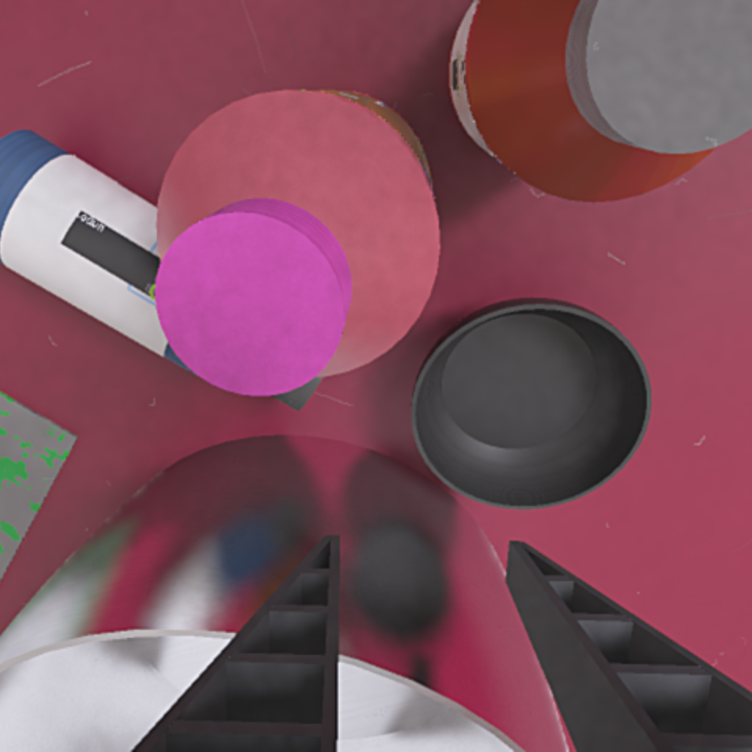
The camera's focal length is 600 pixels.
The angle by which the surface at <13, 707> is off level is 87°.
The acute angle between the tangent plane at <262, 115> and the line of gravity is 34°.
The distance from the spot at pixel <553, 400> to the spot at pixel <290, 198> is 16.3 cm.
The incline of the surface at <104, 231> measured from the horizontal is 39°.
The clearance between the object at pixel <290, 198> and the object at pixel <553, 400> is 2.7 cm.
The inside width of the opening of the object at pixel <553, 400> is 7.8 cm.
